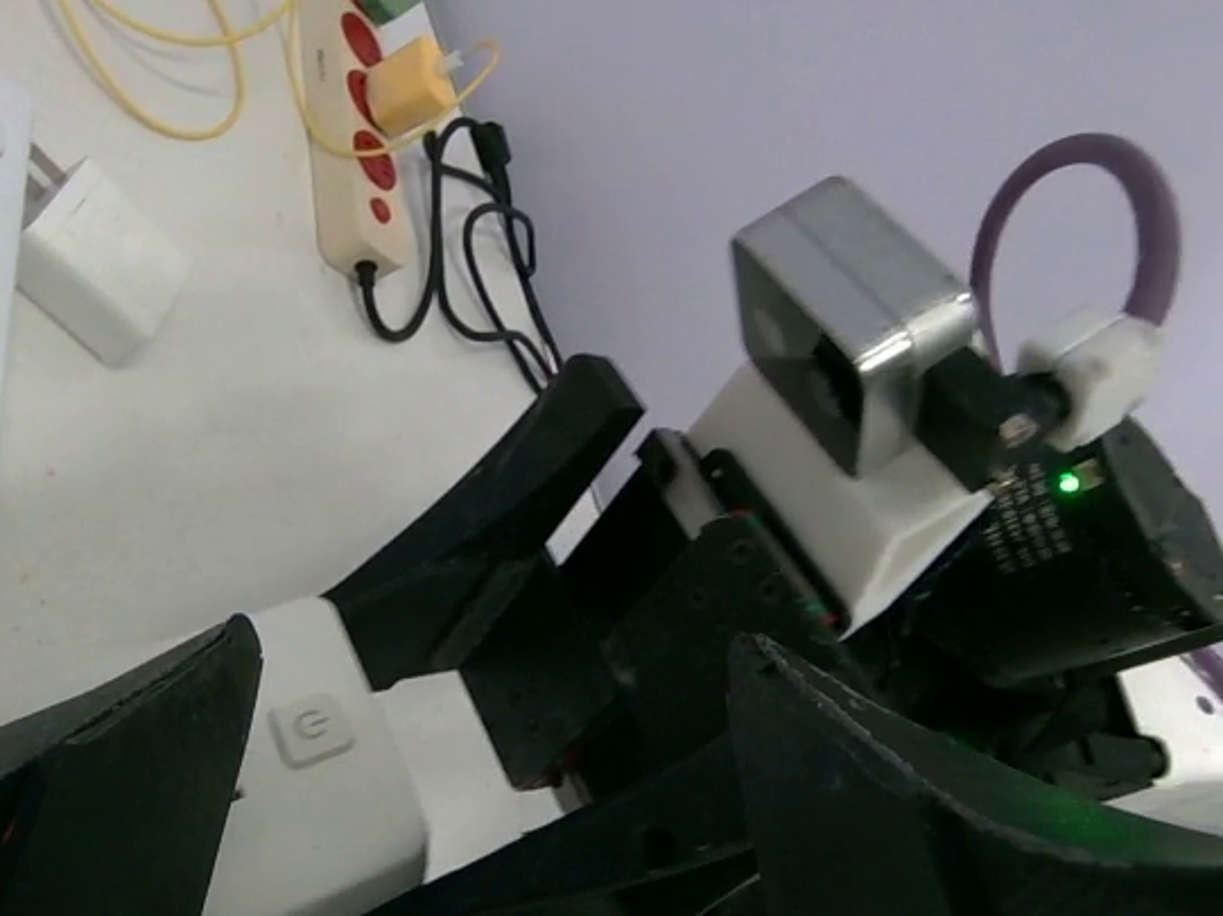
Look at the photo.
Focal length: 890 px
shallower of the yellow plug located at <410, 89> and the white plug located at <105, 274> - The white plug
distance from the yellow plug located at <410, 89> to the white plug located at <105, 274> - 265 mm
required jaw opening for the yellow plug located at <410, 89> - 57 mm
